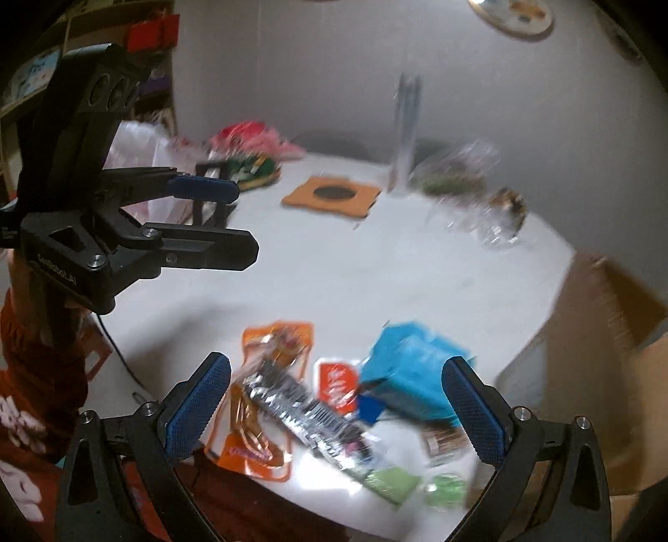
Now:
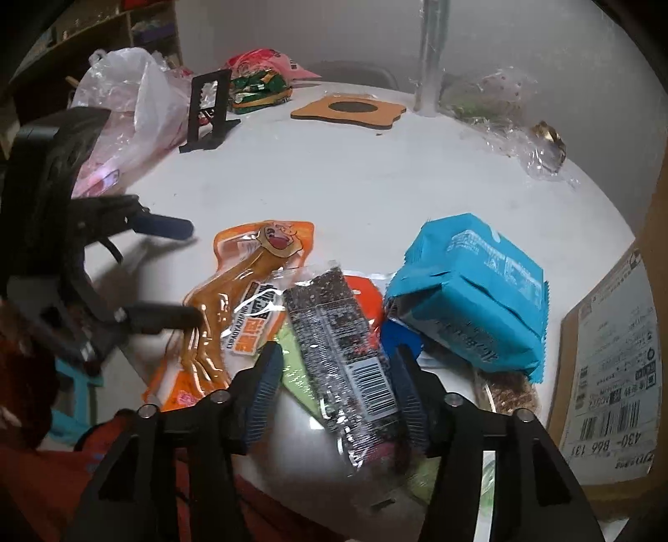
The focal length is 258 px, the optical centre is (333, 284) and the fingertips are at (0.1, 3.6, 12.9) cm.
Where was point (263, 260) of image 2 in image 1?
[280, 358]
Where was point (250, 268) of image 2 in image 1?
[272, 364]
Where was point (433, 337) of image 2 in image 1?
[389, 402]
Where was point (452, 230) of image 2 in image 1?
[401, 335]
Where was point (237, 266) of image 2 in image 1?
[262, 362]
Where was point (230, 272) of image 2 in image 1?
[257, 366]
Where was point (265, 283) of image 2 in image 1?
[283, 375]
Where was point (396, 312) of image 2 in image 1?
[366, 388]
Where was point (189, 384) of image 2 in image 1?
[238, 442]
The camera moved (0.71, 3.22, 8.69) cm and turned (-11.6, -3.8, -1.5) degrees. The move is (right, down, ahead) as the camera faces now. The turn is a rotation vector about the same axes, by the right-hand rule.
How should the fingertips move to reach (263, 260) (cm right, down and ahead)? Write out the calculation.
Match in image 1: (280, 358)
Lens distortion: too large to triangulate
Depth: about 17.0 cm
Right of the camera: about -4.8 cm
Down from the camera: about -1.6 cm
From the fingertips = (right, down, depth) - fingertips = (-4.8, -1.6, 17.0) - (0.1, 3.6, 12.9) = (-4.9, -5.2, 4.1) cm
Between the fingers? no
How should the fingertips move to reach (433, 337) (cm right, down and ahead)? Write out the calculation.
Match in image 1: (389, 402)
Lens distortion: small
With the camera's turn undone = (389, 402) rotated by (11.6, 3.8, 1.5) degrees = (400, 346)
Shift in x = 400 - 433 = -33 px
Pixels from centre = 400 - 333 = 67 px
Depth = (focal length * move right - pixels from centre * move ahead) / shift = (258 * 0.71 - 67 * 8.69) / (-33) = (183.18 - 582.23) / (-33) = -399.05 / (-33) = 12.1 cm
Right of the camera: about 5.0 cm
Down from the camera: about 2.7 cm
From the fingertips = (right, down, depth) - fingertips = (5.0, 2.7, 12.1) - (0.1, 3.6, 12.9) = (4.9, -0.9, -0.8) cm
Between the fingers? maybe
